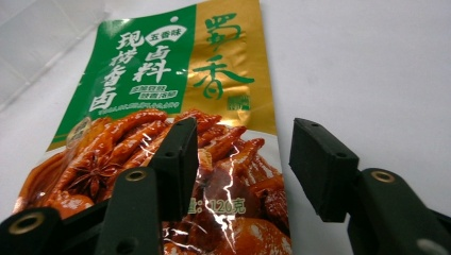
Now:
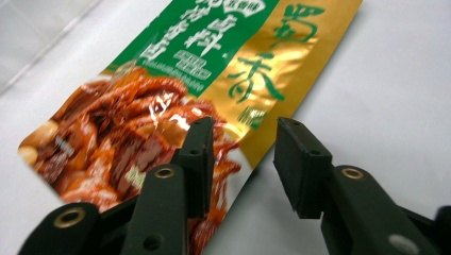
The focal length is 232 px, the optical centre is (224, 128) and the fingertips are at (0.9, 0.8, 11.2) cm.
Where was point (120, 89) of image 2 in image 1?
[90, 146]
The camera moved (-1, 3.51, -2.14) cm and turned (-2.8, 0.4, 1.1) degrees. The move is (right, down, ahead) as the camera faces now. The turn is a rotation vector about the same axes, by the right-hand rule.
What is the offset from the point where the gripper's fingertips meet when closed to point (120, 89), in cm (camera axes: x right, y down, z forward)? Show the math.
Match in image 1: (90, 146)
Lens distortion: small
Without the rotation = (90, 146) rotated by (2.8, -0.4, -1.1) degrees = (88, 137)
Parallax in y = 137 - 89 = 48 px
Pixels from centre = 137 - 128 = 9 px
Depth = (focal length · move down - pixels from centre · move ahead) / parallax = (232 · 3.51 - 9 · (-2.14)) / 48 = (814.32 - (-19.26)) / 48 = 833.58 / 48 = 17.4 cm
Right of the camera = (x - centre x) · depth / focal length = (120 - 224) · 17.4 / 232 = -7.8 cm
Down from the camera = (y - centre y) · depth / focal length = (89 - 128) · 17.4 / 232 = -2.9 cm
Offset = (right, down, depth) - fingertips = (-7.8, -2.9, 17.4) - (0.9, 0.8, 11.2) = (-8.7, -3.7, 6.2) cm
If I closed now, would that point be between the fingertips? no
